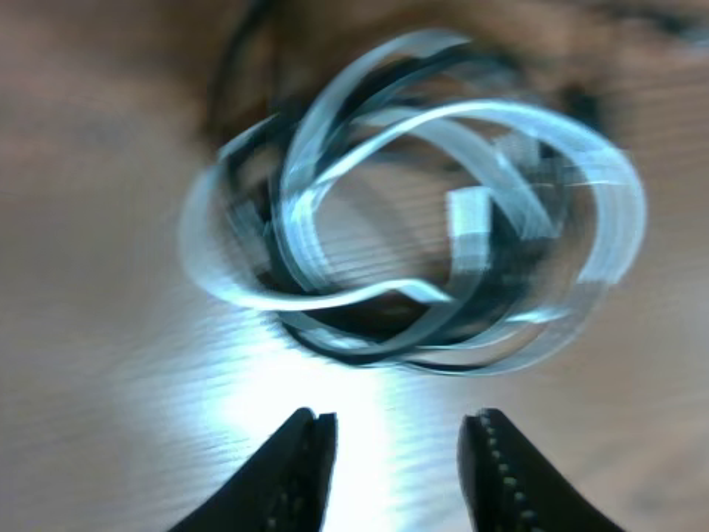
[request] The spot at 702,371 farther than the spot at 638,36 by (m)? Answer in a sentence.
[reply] The spot at 702,371 is farther by 0.061 meters.
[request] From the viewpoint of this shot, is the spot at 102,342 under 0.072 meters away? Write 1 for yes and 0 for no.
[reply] 0
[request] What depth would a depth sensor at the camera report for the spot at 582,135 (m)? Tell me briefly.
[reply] Approximately 0.182 meters.
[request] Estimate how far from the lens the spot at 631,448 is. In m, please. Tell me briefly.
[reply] About 0.243 meters.
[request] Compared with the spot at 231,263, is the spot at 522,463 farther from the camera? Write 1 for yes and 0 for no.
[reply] 0
